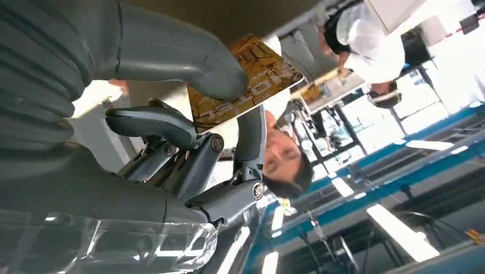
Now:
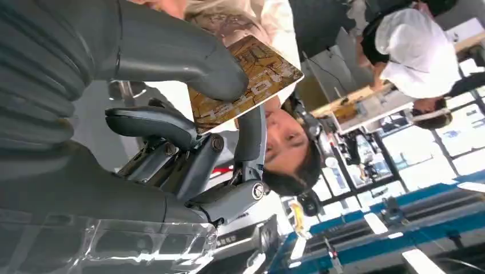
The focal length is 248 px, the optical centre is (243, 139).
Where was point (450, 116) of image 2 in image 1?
[400, 97]
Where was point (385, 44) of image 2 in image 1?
[345, 37]
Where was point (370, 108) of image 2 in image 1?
[333, 88]
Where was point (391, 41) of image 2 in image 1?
[350, 34]
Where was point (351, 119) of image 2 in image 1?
[317, 99]
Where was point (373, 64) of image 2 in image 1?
[336, 53]
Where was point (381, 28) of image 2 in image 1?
[341, 22]
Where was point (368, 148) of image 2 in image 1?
[332, 121]
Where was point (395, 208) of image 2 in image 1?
[358, 172]
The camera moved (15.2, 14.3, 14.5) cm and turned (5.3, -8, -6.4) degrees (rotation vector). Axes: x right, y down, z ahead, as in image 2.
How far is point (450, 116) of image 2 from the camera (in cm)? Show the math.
In image 1: (400, 97)
Lens distortion: small
Corrected for the turn = (400, 97) rotated by (-5.3, 8, 6.4) degrees = (455, 139)
Shift in y = 139 - 116 = 23 px
Pixels from centre = 139 - 139 = 0 px
Depth = (focal length * move down - pixels from centre * move ahead) / shift = (248 * 14.3 - 0 * 14.5) / 23 = (3546.4 - 0) / 23 = 3546.4 / 23 = 154.2 cm
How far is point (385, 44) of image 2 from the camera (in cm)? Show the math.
In image 1: (345, 37)
Lens distortion: small
Corrected for the turn = (345, 37) rotated by (-5.3, 8, 6.4) degrees = (394, 71)
Shift in y = 71 - 44 = 27 px
Pixels from centre = 71 - 139 = -68 px
Depth = (focal length * move down - pixels from centre * move ahead) / shift = (248 * 14.3 - (-68) * 14.5) / 27 = (3546.4 - (-986)) / 27 = 4532.4 / 27 = 167.9 cm
